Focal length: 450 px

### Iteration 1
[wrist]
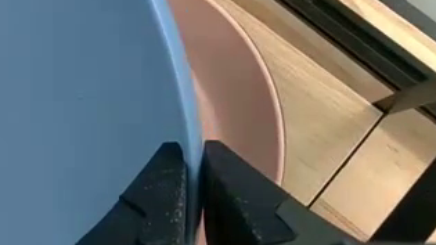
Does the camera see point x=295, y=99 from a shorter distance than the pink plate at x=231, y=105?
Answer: no
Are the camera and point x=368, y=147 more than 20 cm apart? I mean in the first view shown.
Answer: yes
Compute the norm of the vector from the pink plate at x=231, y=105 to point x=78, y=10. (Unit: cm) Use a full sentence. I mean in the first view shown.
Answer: The distance of the pink plate at x=231, y=105 from point x=78, y=10 is about 13.0 cm.

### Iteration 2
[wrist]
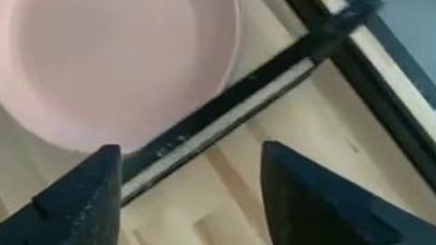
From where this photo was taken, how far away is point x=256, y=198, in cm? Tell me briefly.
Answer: The camera's distance to point x=256, y=198 comes out to 39.9 cm.

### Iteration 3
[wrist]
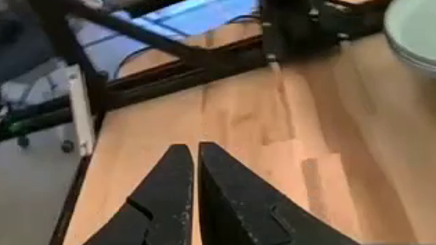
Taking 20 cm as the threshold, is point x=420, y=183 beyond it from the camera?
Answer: yes
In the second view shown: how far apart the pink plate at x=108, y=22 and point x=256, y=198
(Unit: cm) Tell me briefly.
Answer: Straight-line distance, the pink plate at x=108, y=22 to point x=256, y=198: 19.3 cm.
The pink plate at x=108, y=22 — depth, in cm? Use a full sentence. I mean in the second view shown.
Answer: The pink plate at x=108, y=22 has a depth from the camera of 34.4 cm.
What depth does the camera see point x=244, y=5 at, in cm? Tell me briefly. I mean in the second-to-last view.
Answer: The picture puts point x=244, y=5 at a depth of 37.2 cm.
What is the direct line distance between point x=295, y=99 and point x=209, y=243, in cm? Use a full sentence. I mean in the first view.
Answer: The real-world distance between point x=295, y=99 and point x=209, y=243 is approximately 19.5 cm.
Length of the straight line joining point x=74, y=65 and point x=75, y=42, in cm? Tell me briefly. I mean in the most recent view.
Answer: The 3D distance between point x=74, y=65 and point x=75, y=42 comes to 4.4 cm.
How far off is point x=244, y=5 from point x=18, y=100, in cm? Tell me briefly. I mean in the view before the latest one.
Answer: The distance separating point x=18, y=100 and point x=244, y=5 is roughly 19.5 cm.
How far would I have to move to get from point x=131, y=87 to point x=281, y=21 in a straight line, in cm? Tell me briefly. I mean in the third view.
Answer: Point x=131, y=87 and point x=281, y=21 sit about 29.1 cm from each other.
